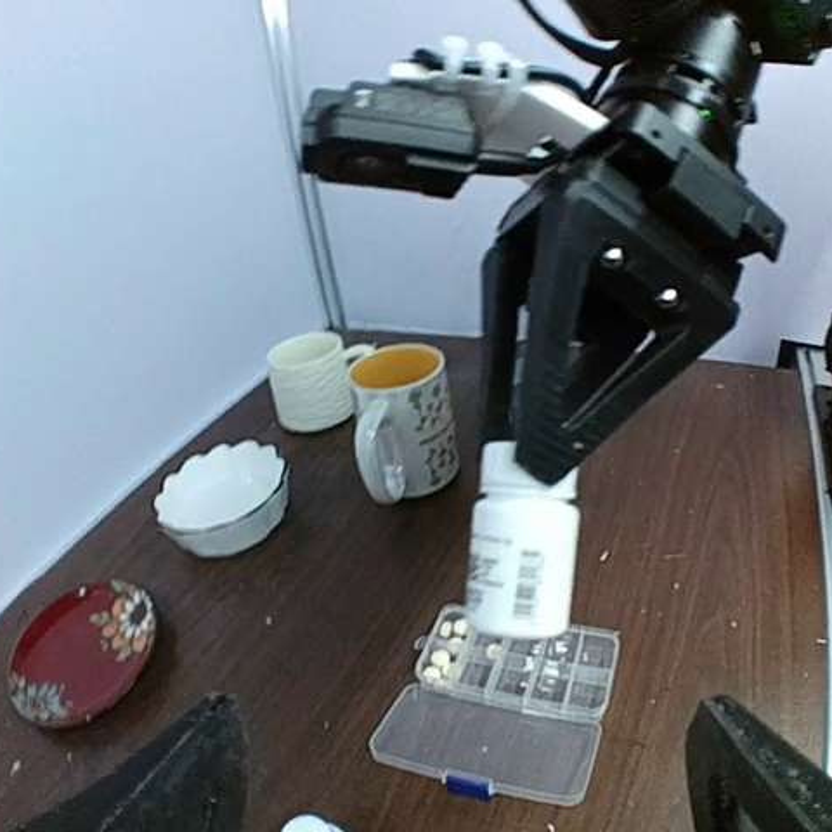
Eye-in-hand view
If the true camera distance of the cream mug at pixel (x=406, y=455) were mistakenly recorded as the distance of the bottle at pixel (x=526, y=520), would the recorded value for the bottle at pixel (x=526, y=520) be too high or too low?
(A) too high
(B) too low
A
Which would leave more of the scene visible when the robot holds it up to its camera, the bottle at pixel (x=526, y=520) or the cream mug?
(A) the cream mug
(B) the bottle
B
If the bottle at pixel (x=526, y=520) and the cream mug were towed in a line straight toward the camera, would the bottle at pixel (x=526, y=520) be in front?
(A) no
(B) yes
B
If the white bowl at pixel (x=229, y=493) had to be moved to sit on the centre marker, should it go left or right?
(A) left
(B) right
B
